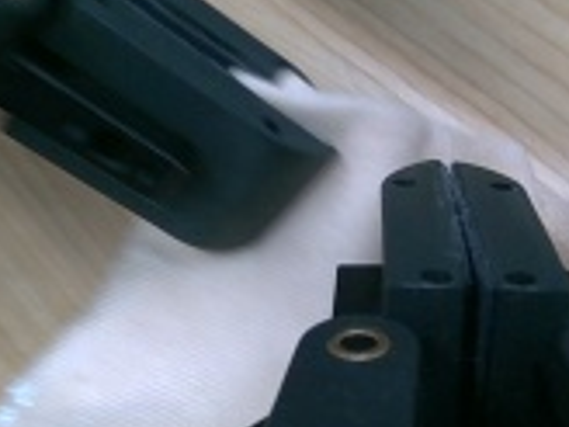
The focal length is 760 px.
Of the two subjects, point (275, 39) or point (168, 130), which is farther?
point (275, 39)

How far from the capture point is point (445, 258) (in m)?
0.076

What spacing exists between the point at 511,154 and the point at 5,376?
9.5 cm

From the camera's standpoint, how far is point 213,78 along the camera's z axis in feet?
0.335

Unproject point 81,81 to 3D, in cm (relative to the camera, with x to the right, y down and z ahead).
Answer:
(-2.5, -1.7, 9.9)

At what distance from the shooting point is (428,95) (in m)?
0.144

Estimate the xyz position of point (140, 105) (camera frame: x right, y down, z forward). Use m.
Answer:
(-0.018, -0.014, 0.100)

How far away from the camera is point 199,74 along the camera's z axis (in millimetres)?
100

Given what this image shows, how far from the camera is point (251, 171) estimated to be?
10.5 centimetres

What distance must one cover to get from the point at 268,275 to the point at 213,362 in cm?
1.5

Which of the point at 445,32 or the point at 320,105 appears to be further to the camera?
the point at 445,32

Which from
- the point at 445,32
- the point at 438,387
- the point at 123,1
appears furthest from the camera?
the point at 445,32

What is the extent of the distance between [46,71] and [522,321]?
6.4 centimetres

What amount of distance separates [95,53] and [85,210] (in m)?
0.056

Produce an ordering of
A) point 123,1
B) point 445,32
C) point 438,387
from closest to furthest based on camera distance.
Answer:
1. point 438,387
2. point 123,1
3. point 445,32

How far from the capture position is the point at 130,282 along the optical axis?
5.21 inches

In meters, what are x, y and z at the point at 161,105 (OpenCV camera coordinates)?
(-0.015, -0.014, 0.100)

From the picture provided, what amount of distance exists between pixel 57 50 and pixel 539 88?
0.088 m

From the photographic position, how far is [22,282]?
142 mm

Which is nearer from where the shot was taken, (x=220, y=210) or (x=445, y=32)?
(x=220, y=210)

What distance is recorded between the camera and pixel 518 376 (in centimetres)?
6.9

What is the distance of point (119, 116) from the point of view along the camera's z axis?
0.331ft
